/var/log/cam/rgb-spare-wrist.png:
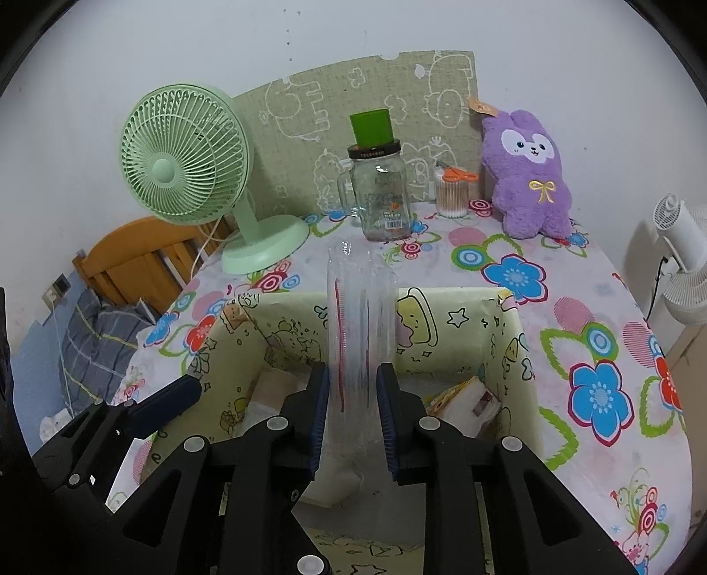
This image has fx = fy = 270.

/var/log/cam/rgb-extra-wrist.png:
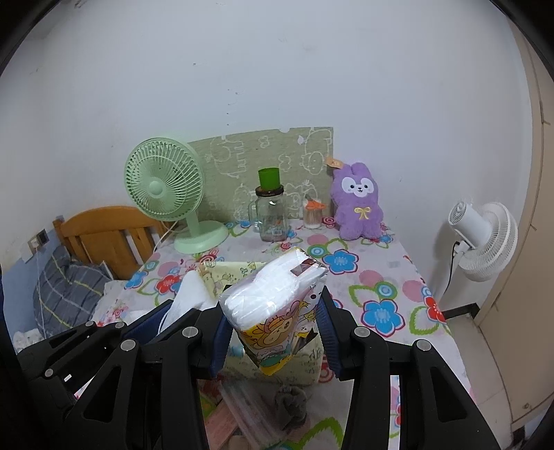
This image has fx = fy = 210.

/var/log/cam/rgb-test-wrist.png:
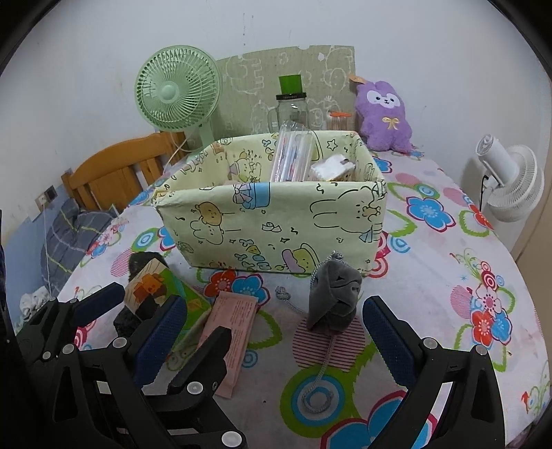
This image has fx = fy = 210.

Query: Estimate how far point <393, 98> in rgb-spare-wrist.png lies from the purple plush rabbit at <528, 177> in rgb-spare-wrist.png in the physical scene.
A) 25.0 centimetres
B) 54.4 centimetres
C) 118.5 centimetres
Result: A
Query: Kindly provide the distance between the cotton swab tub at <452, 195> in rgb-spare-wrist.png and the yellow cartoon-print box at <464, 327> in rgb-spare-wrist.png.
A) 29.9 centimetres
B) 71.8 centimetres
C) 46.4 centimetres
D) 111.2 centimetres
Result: A
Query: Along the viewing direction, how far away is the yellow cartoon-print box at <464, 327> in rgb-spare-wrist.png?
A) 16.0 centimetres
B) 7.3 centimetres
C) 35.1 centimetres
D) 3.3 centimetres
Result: A
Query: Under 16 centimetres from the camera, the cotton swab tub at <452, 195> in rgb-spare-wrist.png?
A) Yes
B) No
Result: B
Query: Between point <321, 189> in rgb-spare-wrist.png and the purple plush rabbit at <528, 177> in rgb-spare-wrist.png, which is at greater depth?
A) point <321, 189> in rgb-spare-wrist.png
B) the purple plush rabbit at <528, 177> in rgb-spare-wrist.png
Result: A
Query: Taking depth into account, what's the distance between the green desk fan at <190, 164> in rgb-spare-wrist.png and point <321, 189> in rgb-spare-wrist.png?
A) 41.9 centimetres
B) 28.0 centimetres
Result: B
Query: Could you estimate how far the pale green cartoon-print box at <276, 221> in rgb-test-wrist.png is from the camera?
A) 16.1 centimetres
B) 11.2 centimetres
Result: A
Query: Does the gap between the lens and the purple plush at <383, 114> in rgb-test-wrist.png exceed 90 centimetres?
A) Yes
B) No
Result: B
